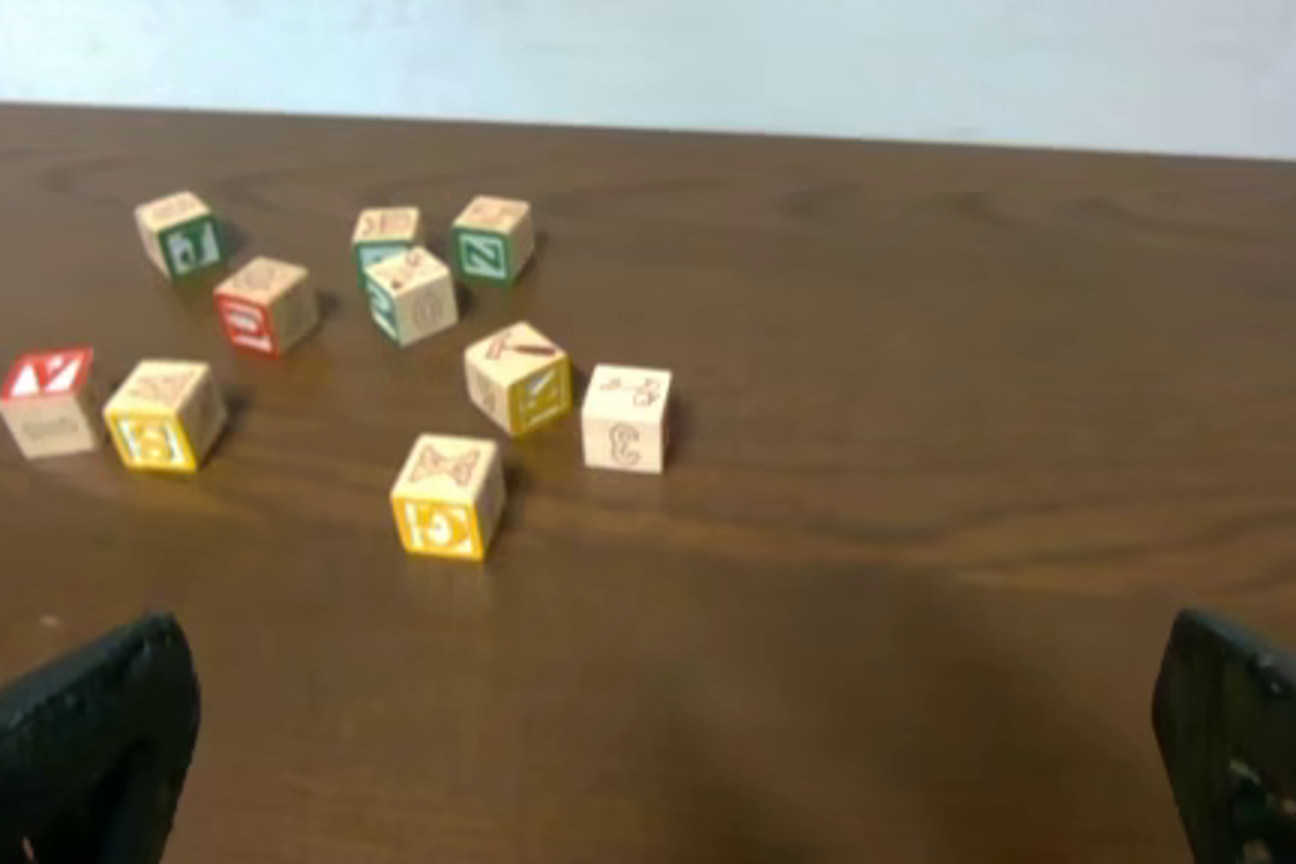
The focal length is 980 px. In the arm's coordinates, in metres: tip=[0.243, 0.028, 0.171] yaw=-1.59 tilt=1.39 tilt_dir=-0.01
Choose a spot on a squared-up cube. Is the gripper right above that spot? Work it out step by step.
Squared-up cube: pixel (445, 496)
Where the gripper would land: below the picture
Error right in the picture ≈ -0.079 m
Error up in the picture ≈ 0.182 m
Picture right, in the arm's axes = (cos(yaw), sin(yaw)) = (cos(-1.59), sin(-1.59)) = (-0.019, -1.000)
Picture up, in the arm's axes = (-sin(yaw), cos(yaw)) = (1.000, -0.019)
Move = error right × picture right + error up × picture up = -0.079 × (-0.019, -1.000) + 0.182 × (1.000, -0.019) = (0.184, 0.076) m
New position = tip + move = (0.243, 0.028) + (0.184, 0.076) = (0.427, 0.104) m
Distance to move = √(0.184² + 0.076²) = 0.199 m
Lined up (within 0.02 m)? 0.199 ≥ 0.02, so no
